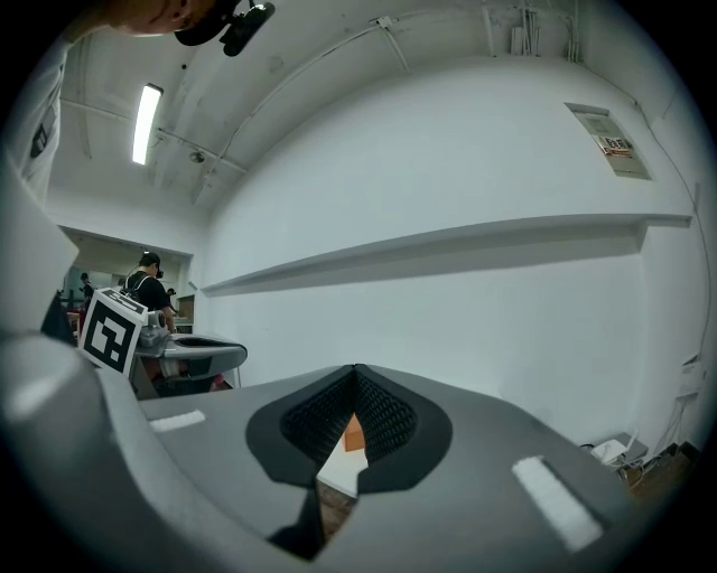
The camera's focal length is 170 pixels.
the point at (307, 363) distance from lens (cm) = 108.8
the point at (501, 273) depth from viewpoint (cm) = 60.8
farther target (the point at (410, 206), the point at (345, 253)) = point at (345, 253)
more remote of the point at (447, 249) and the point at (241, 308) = point at (241, 308)
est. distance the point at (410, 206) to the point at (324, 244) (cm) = 48.4
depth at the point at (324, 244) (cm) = 90.0
